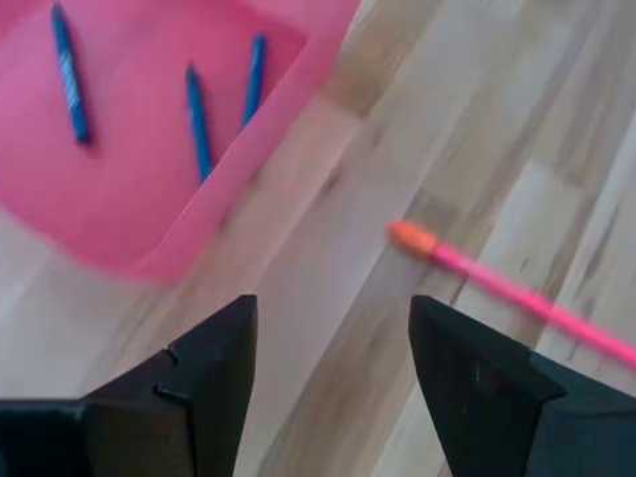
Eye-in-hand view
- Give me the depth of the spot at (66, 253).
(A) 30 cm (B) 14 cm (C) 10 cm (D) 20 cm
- D
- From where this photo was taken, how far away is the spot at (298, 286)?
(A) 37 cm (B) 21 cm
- B
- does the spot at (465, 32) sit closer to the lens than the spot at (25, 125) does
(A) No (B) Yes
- A
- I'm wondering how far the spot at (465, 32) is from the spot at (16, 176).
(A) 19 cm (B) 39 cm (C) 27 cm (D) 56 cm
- C
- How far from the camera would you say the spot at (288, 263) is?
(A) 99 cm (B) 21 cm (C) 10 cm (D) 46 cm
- B
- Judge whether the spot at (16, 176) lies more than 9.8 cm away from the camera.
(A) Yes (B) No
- A
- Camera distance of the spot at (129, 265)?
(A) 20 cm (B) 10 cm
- A
